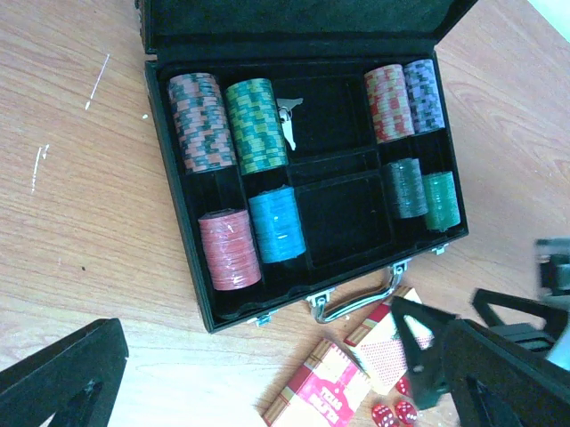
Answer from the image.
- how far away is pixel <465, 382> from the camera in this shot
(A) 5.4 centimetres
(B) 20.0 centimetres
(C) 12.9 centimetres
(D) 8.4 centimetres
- (D)
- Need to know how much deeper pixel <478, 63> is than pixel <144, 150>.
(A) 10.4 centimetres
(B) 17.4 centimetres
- (B)
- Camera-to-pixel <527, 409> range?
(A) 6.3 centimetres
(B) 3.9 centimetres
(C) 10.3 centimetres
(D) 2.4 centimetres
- (A)
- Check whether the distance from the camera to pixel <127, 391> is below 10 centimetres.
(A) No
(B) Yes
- (A)
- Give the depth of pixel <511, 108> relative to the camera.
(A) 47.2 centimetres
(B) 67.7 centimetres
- (A)
